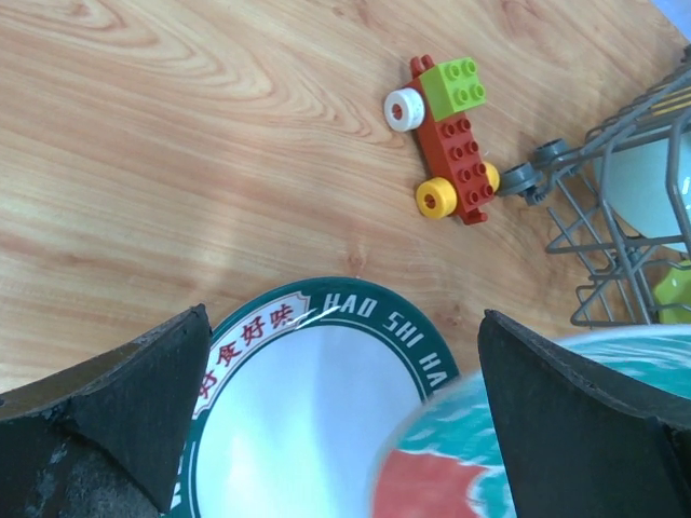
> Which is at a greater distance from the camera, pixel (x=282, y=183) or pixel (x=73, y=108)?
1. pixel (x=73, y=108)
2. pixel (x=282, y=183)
2
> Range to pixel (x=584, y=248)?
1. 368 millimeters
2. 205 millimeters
1
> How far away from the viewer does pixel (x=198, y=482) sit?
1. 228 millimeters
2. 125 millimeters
1
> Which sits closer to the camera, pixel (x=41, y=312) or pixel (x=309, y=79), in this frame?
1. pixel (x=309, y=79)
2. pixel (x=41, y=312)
2
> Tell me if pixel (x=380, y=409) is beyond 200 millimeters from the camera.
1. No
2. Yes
2
